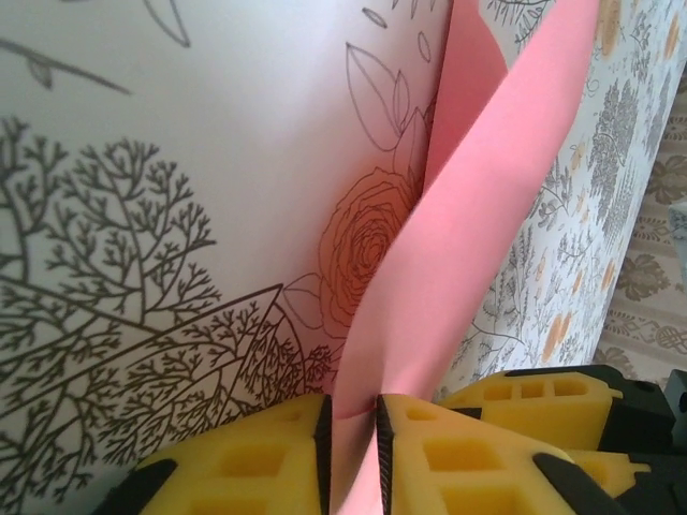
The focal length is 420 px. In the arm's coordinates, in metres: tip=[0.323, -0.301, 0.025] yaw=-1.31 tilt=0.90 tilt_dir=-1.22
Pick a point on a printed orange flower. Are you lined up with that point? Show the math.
Printed orange flower: at (368, 219)
Going straight down, the gripper lands at: (352, 409)
Offset right in the picture ~ 0.016 m
Offset up in the picture ~ 0.040 m
Picture right, in the arm's axes = (cos(yaw), sin(yaw)) = (cos(-1.31), sin(-1.31)) = (0.258, -0.966)
Picture up, in the arm's axes = (-sin(yaw), cos(yaw)) = (0.966, 0.258)
Move = offset right * picture right + offset up * picture up = 0.016 * (0.258, -0.966) + 0.040 * (0.966, 0.258) = (0.043, -0.005) m
New position = tip + move = (0.323, -0.301) + (0.043, -0.005) = (0.366, -0.306) m
Length of the move = sqrt(0.043**2 + (-0.005)**2) = 0.043 m
Lined up (within 0.02 m)? 0.043 >= 0.02, so no
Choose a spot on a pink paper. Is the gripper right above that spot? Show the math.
Pink paper: at (423, 297)
Going straight down, the gripper lands at: (352, 409)
Offset right in the picture ~ 0.026 m
Offset up in the picture ~ 0.019 m
Picture right, in the arm's axes = (cos(yaw), sin(yaw)) = (cos(-1.31), sin(-1.31)) = (0.258, -0.966)
Picture up, in the arm's axes = (-sin(yaw), cos(yaw)) = (0.966, 0.258)
Move = offset right * picture right + offset up * picture up = 0.026 * (0.258, -0.966) + 0.019 * (0.966, 0.258) = (0.025, -0.020) m
New position = tip + move = (0.323, -0.301) + (0.025, -0.020) = (0.348, -0.321) m
Length of the move = sqrt(0.025**2 + (-0.020)**2) = 0.032 m
Lined up (within 0.02 m)? 0.032 >= 0.02, so no
